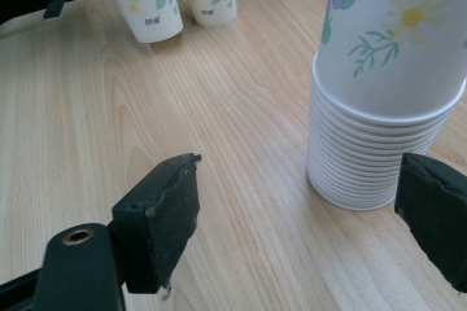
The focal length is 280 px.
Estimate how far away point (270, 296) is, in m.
0.17
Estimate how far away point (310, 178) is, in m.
0.21
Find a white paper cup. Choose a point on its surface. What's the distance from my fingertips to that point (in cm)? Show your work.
Where the fingertips would meet: at (296, 171), depth ≈ 11.2 cm
White paper cup: at (152, 16), depth ≈ 28.3 cm
Ahead = object depth - fingertip depth = 28.3 - 11.2 = 17.1 cm
Right of the fingertips ≈ -13.2 cm
Down from the fingertips ≈ -14.7 cm
Distance = sqrt(ahead^2 + right^2 + down^2) = sqrt(17.1^2 + (-13.2)^2 + (-14.7)^2) = 26.1 cm
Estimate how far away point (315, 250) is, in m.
0.18
